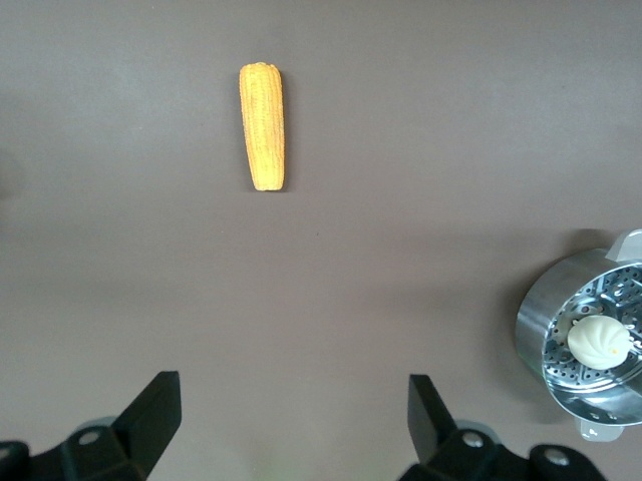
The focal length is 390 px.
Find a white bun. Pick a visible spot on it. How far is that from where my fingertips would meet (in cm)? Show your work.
Where the fingertips would meet: pixel (298, 383), depth ≈ 16.4 cm
White bun: pixel (601, 340), depth ≈ 54.3 cm
Forward = object depth − fingertip depth = 54.3 − 16.4 = 37.9 cm
Right of the fingertips ≈ 40.3 cm
Down from the fingertips ≈ 7.9 cm
Total distance = √(forward² + right² + down²) = √(37.9² + 40.3² + 7.9²) = 55.9 cm
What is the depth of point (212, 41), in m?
0.490
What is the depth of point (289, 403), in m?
0.615
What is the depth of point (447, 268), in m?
0.564
